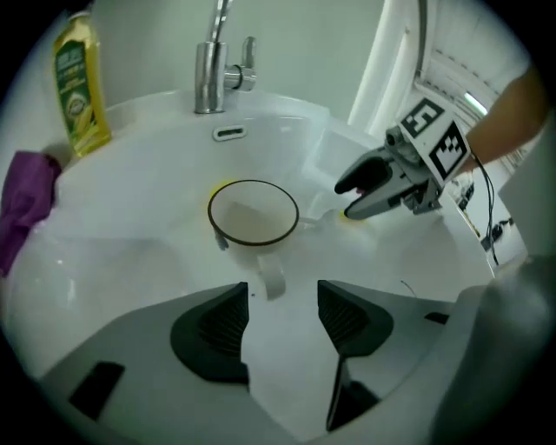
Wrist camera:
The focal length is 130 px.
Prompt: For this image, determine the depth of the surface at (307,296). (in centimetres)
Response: Approximately 15.6 centimetres.

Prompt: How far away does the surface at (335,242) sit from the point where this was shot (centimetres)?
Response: Approximately 22.3 centimetres.

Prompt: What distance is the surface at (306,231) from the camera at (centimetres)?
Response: Approximately 22.6 centimetres.

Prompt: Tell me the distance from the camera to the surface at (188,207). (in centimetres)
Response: Approximately 16.3 centimetres.

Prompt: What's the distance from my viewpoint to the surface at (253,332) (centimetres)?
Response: Approximately 11.6 centimetres.

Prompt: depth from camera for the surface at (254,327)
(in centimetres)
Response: Approximately 12.0 centimetres.

